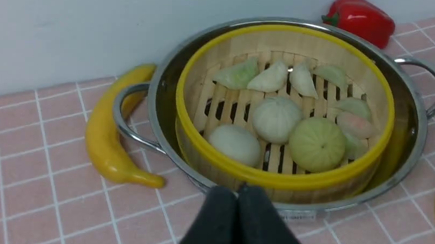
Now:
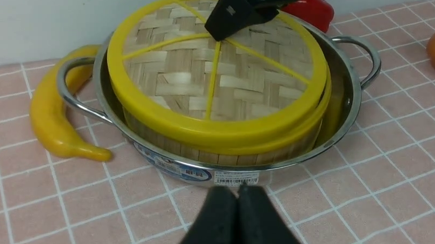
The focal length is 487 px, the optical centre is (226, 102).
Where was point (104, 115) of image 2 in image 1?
[158, 146]
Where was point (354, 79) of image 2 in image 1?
[419, 107]
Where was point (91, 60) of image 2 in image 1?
[145, 87]
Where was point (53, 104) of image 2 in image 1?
[108, 130]
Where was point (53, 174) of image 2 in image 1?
[107, 200]
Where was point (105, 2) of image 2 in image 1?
[158, 21]
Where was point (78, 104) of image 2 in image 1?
[132, 135]
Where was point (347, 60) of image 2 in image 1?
[409, 84]
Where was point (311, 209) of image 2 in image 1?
out of view
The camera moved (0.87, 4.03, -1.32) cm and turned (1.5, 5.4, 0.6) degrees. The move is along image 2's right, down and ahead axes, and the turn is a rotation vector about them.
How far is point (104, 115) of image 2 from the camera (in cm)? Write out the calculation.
Same point in image 1: (158, 146)
Lens distortion: small
Corrected for the turn = (158, 146) rotated by (-1.5, -5.4, -0.6) degrees = (111, 161)
Shift in y = 161 - 115 = 46 px
Pixels from centre = 161 - 102 = 59 px
Depth = (focal length * move down - pixels from centre * move ahead) / shift = (487 * 4.03 - 59 * (-1.32)) / 46 = (1962.61 - (-77.88)) / 46 = 2040.49 / 46 = 44.4 cm
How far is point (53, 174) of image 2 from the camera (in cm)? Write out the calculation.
Same point in image 1: (107, 200)
Lens distortion: small
Corrected for the turn = (107, 200) rotated by (-1.5, -5.4, -0.6) degrees = (57, 218)
Shift in y = 218 - 174 = 44 px
Pixels from centre = 218 - 102 = 116 px
Depth = (focal length * move down - pixels from centre * move ahead) / shift = (487 * 4.03 - 116 * (-1.32)) / 44 = (1962.61 - (-153.12)) / 44 = 2115.73 / 44 = 48.1 cm
